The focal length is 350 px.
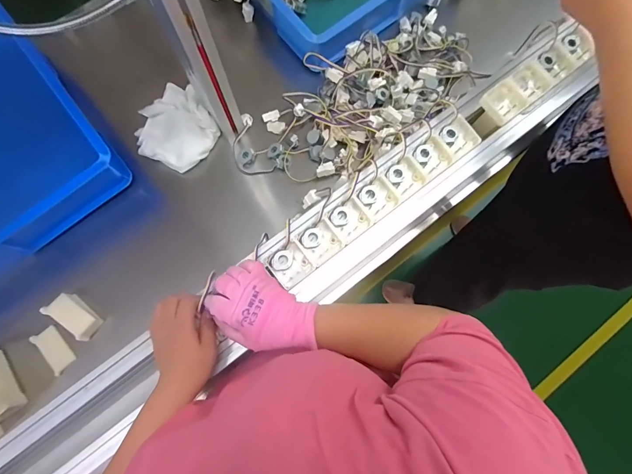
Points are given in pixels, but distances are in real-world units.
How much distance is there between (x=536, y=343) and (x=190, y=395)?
1.539 meters

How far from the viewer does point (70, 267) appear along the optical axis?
0.626 metres

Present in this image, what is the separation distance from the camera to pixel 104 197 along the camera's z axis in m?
0.632

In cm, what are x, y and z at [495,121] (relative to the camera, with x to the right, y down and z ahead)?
(27.0, -17.3, 53.1)

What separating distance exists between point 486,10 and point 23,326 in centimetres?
110.3

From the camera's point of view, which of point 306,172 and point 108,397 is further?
point 306,172

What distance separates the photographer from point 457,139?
511mm

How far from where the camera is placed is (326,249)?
477 millimetres

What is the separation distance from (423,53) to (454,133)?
0.879 ft

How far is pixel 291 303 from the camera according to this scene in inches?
16.04

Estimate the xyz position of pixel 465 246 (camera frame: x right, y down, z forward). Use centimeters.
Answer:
(39.3, 2.7, 91.4)

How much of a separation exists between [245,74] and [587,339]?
1511 mm

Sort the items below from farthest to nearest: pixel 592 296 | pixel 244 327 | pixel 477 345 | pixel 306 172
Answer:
pixel 592 296
pixel 306 172
pixel 244 327
pixel 477 345

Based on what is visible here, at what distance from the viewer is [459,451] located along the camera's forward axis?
0.184 metres

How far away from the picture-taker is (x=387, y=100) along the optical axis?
2.192 ft

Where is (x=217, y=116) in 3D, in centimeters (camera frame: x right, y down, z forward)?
(-17.0, -20.7, 61.4)

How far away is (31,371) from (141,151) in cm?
41.0

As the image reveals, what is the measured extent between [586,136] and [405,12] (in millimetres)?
434

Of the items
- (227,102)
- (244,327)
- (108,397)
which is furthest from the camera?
(227,102)

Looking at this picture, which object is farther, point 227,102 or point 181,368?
point 227,102

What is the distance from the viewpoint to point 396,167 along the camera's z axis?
49.8 cm

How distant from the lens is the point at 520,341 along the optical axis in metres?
1.508
